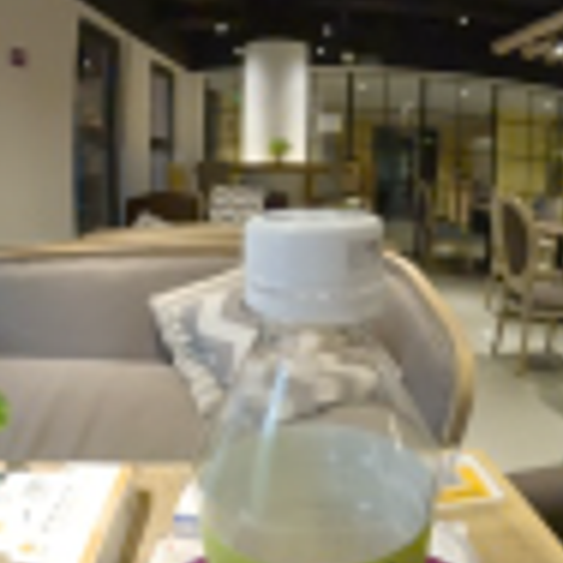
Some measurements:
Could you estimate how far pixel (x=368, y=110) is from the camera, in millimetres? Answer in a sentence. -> The distance between the lens and pixel (x=368, y=110) is 5976 millimetres.
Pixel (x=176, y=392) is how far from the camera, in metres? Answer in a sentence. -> The distance between the lens and pixel (x=176, y=392) is 1.247 metres.
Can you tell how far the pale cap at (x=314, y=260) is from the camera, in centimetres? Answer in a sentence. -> The z-distance from the camera to the pale cap at (x=314, y=260) is 9.0 centimetres.
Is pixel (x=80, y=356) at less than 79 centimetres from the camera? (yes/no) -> no
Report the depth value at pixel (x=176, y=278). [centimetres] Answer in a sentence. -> The distance from the camera to pixel (x=176, y=278) is 147.1 centimetres.
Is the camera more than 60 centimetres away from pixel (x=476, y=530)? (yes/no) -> no
